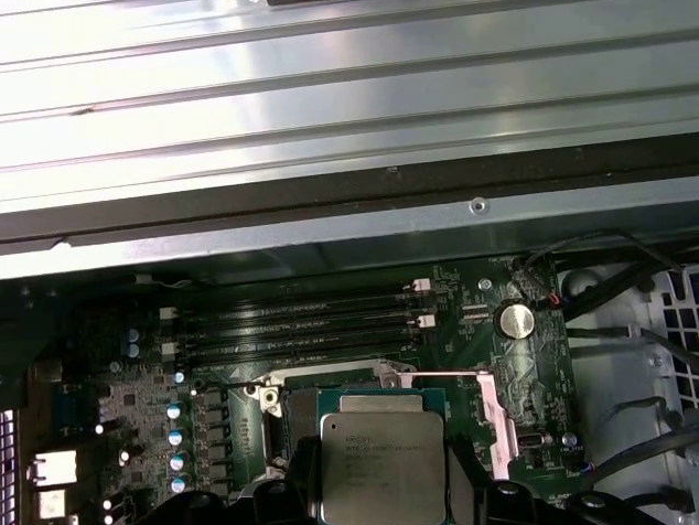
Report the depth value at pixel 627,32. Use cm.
Approximately 30.0 cm.
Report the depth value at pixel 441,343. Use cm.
Approximately 25.8 cm.
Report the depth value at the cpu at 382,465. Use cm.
Approximately 14.7 cm.
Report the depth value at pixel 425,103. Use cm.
Approximately 30.1 cm.
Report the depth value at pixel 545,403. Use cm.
Approximately 25.2 cm.
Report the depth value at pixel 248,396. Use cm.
Approximately 25.7 cm.
